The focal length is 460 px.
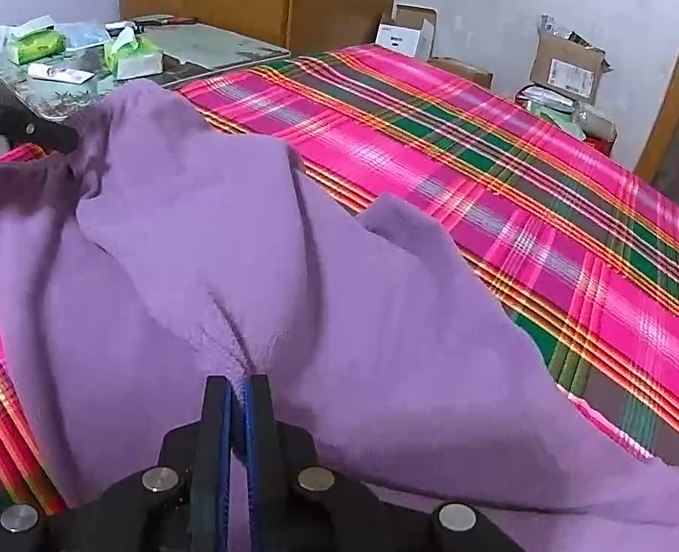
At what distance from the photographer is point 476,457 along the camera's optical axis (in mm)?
174

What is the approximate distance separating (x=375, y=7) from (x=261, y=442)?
4.934 ft

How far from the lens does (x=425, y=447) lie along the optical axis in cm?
17.5

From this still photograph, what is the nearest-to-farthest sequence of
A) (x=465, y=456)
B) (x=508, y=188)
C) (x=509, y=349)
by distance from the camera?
(x=465, y=456)
(x=509, y=349)
(x=508, y=188)

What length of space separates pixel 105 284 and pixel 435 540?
0.655 feet

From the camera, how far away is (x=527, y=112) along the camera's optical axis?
1.959 ft

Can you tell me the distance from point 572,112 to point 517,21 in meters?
0.353

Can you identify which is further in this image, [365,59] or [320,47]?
[320,47]

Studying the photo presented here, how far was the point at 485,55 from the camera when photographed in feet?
4.155

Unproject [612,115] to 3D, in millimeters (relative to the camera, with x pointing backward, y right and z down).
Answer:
(-1096, 825, -443)

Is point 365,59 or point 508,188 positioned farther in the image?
point 365,59

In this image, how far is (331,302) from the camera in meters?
0.210

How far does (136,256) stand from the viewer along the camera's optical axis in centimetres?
20.9

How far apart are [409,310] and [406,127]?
301 mm

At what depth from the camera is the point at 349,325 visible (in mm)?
205

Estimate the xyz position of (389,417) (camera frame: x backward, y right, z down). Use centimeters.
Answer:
(-18.2, 2.2, 5.8)

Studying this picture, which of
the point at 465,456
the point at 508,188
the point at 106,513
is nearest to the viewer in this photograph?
the point at 106,513

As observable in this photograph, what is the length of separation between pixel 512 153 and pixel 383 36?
1074 millimetres

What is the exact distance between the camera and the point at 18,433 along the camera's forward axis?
0.164 m

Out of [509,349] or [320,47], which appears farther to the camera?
[320,47]

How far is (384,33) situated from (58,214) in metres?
1.374

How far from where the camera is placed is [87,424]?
0.538 ft

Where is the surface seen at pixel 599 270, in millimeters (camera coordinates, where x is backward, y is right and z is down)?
(-349, 228, -4)
